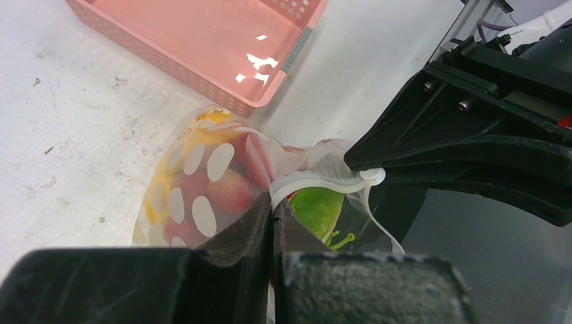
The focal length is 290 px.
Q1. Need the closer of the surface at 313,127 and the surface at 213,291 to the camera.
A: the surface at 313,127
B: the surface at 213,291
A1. B: the surface at 213,291

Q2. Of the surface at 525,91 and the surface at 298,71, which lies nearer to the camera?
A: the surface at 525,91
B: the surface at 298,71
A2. A: the surface at 525,91

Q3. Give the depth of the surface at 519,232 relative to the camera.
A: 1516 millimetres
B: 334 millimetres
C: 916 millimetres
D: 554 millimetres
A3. D: 554 millimetres

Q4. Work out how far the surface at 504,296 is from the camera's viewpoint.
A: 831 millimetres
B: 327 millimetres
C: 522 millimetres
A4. C: 522 millimetres

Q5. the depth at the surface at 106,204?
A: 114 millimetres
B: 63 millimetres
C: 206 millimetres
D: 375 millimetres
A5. D: 375 millimetres

